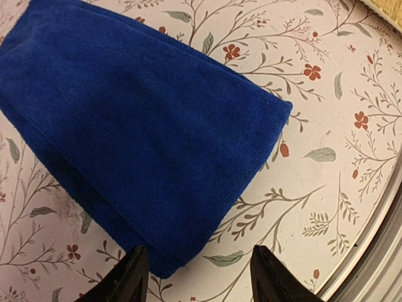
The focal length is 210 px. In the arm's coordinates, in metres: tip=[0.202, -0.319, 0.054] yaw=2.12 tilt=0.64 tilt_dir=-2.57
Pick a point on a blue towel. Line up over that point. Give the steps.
Blue towel: pixel (126, 126)
Spot straight below the gripper: (201, 239)
Offset right in the picture ≈ -0.053 m
Offset up in the picture ≈ 0.076 m
Picture right, in the arm's axes = (cos(yaw), sin(yaw)) = (cos(2.12), sin(2.12)) = (-0.522, 0.853)
Picture up, in the arm's axes = (-sin(yaw), cos(yaw)) = (-0.853, -0.522)
Move = offset right × picture right + offset up × picture up = -0.053 × (-0.522, 0.853) + 0.076 × (-0.853, -0.522) = (-0.037, -0.085) m
New position = tip + move = (0.202, -0.319) + (-0.037, -0.085) = (0.165, -0.404) m
Length of the move = √((-0.037)² + (-0.085)²) = 0.093 m
Lined up already (within 0.02 m)? 0.093 ≥ 0.02, so no
